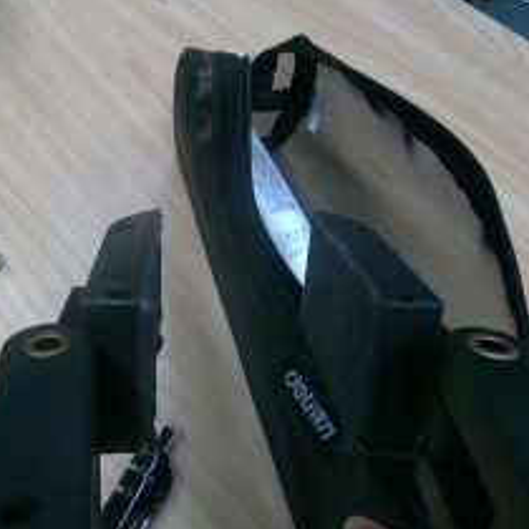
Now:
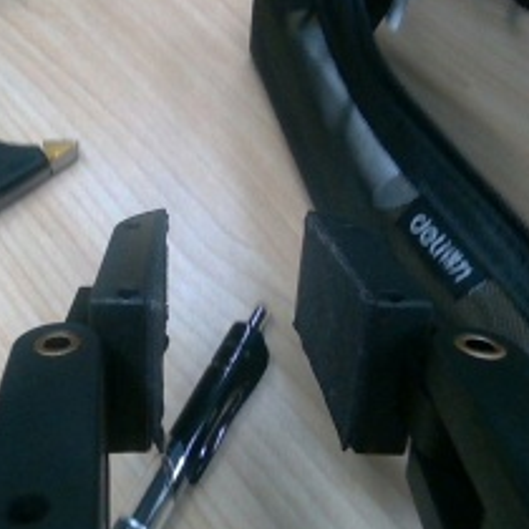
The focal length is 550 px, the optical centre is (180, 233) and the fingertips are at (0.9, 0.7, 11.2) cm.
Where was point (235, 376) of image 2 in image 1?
[140, 504]
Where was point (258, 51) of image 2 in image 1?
[180, 156]
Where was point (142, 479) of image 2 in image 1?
out of view
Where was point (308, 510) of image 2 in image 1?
out of view
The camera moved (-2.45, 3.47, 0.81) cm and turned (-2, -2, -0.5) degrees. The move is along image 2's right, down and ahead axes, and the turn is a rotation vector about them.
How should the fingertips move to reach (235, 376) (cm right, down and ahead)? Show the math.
Match in image 1: (140, 504)
Lens distortion: small
Without the rotation = (140, 504) rotated by (2, 2, 0.5) degrees = (158, 480)
Parallax in y = 480 − 376 = 104 px
Pixels from centre = 480 − 233 = 247 px
Depth = (focal length × move down − pixels from centre × move ahead) / parallax = (550 × 3.47 − 247 × 0.81) / 104 = (1908.5 − 200.07) / 104 = 1708.43 / 104 = 16.4 cm
Right of the camera = (x − centre x) × depth / focal length = (235 − 180) × 16.4 / 550 = 1.6 cm
Down from the camera = (y − centre y) × depth / focal length = (376 − 233) × 16.4 / 550 = 4.3 cm
From the fingertips = (right, down, depth) − fingertips = (1.6, 4.3, 16.4) − (0.9, 0.7, 11.2) = (0.7, 3.6, 5.2) cm
Is that point where the fingertips would close? no
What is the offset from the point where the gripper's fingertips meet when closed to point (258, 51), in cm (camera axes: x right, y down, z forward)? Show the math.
Match in image 1: (180, 156)
Lens distortion: small
Without the rotation = (180, 156) rotated by (2, 2, 0.5) degrees = (200, 136)
Parallax in y = 136 − 51 = 85 px
Pixels from centre = 136 − 233 = -97 px
Depth = (focal length × move down − pixels from centre × move ahead) / parallax = (550 × 3.47 − (-97) × 0.81) / 85 = (1908.5 − (-78.57)) / 85 = 1987.07 / 85 = 23.4 cm
Right of the camera = (x − centre x) × depth / focal length = (258 − 180) × 23.4 / 550 = 3.3 cm
Down from the camera = (y − centre y) × depth / focal length = (51 − 233) × 23.4 / 550 = -7.7 cm
From the fingertips = (right, down, depth) − fingertips = (3.3, -7.7, 23.4) − (0.9, 0.7, 11.2) = (2.4, -8.4, 12.2) cm
Is that point where the fingertips would close? no
